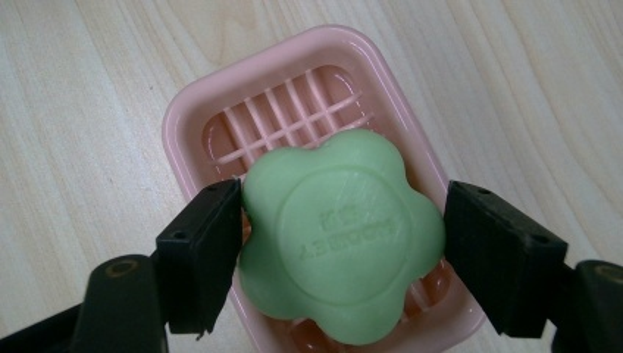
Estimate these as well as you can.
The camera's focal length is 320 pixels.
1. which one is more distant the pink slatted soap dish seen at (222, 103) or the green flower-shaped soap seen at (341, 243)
The pink slatted soap dish.
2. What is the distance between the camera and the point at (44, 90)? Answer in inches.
About 5.7in.
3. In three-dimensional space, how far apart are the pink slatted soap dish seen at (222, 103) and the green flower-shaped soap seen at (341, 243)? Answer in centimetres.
About 6.6cm.
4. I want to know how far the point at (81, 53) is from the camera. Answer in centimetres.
About 14.8cm.
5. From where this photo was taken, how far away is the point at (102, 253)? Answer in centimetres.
About 14.1cm.
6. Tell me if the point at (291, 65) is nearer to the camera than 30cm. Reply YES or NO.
YES.
